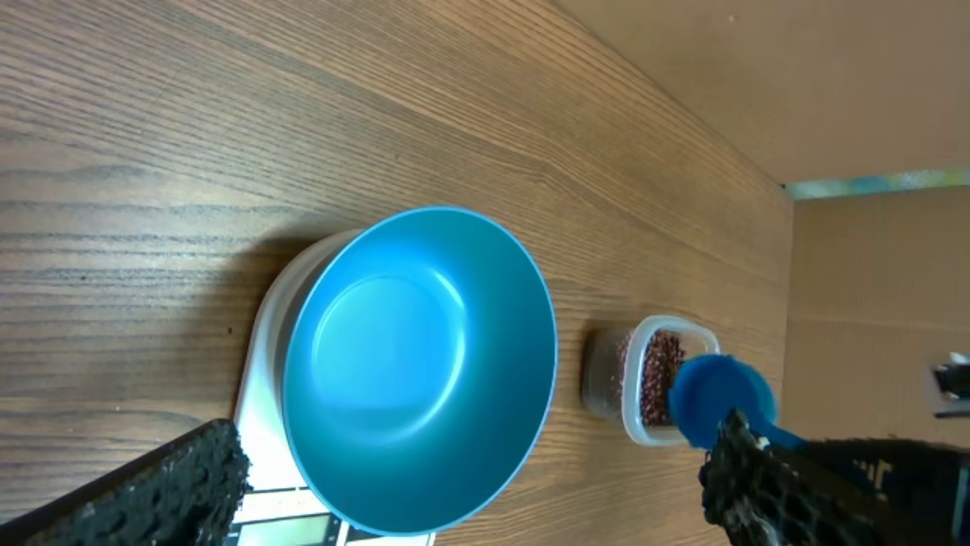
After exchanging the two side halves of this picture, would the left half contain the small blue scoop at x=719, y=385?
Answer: Yes
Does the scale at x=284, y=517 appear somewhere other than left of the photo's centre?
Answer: No
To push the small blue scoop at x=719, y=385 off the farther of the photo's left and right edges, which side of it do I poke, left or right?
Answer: Right
